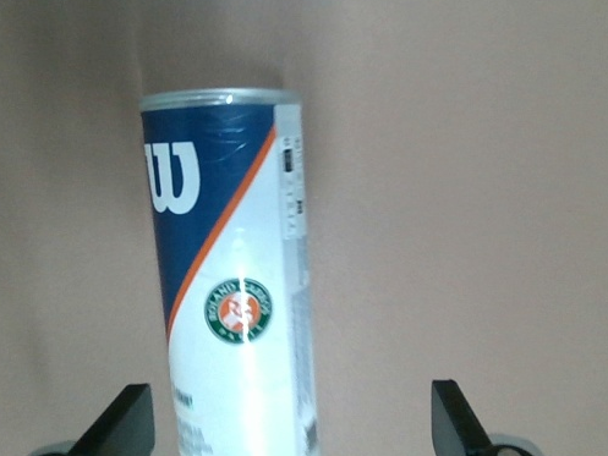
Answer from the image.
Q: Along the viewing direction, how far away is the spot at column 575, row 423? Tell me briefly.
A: 34.4 cm or so.
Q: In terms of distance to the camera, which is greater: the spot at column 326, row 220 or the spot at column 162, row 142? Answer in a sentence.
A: The spot at column 326, row 220 is the farther one.
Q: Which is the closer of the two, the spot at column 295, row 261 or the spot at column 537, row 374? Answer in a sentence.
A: The spot at column 295, row 261 is nearer the lens.
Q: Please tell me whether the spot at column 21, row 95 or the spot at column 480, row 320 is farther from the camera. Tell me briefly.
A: The spot at column 480, row 320.
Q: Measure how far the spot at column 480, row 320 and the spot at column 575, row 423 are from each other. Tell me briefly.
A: About 12.1 cm apart.
